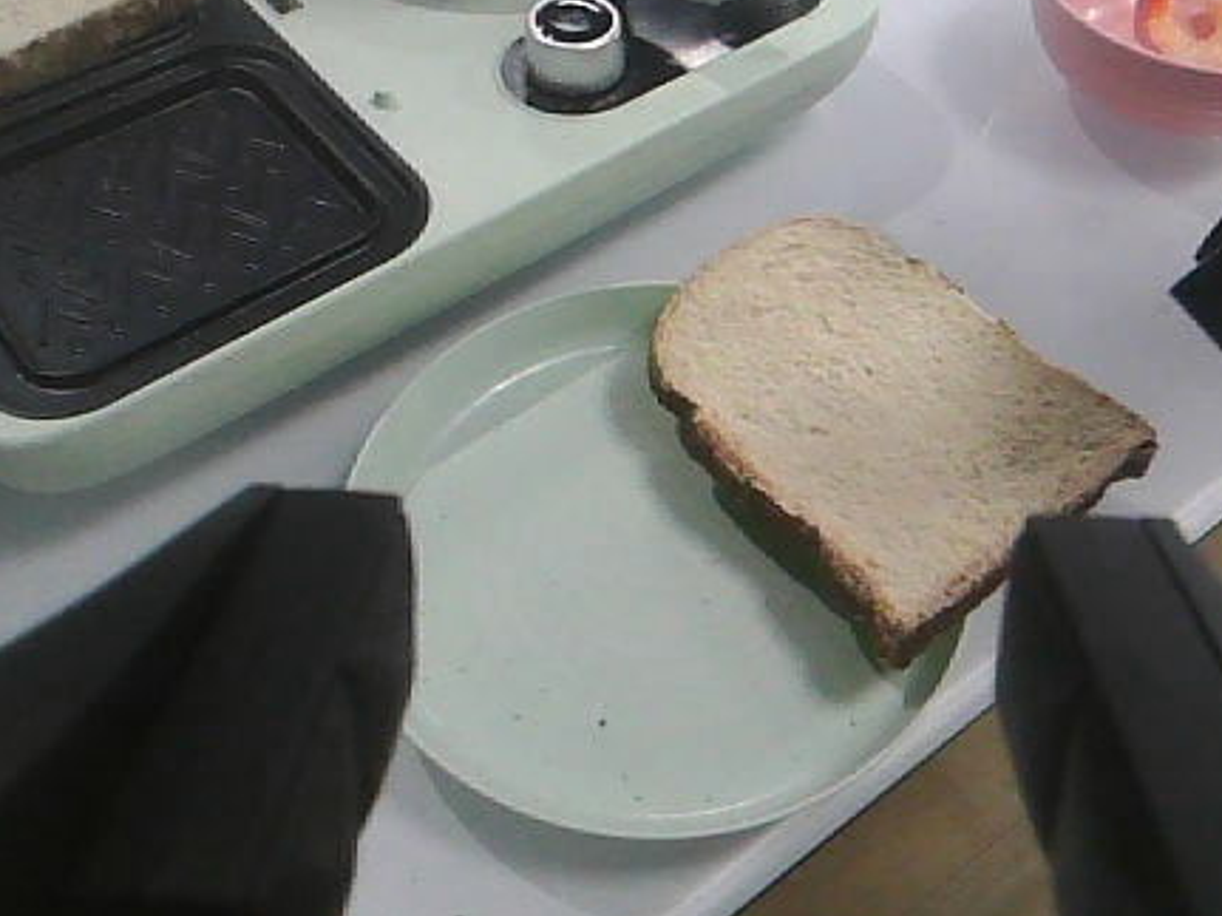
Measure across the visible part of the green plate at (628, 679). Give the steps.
Physical size ≈ 16.8 cm
Edge pixels: (424, 373), (787, 812)
Apparent size = sqrt((787 - 424)^2 + (812 - 373)^2) = 570 px
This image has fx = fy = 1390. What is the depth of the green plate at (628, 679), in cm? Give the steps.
Depth = focal length * physical size / apparent size = 1390 * 16.8 / 570 = 41.0 cm
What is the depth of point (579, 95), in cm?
46.9
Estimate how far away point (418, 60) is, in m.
0.481
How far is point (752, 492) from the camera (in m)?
0.402
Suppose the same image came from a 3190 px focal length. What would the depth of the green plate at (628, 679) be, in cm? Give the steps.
Depth = focal length * physical size / apparent size = 3190 * 16.8 / 570 = 94.0 cm
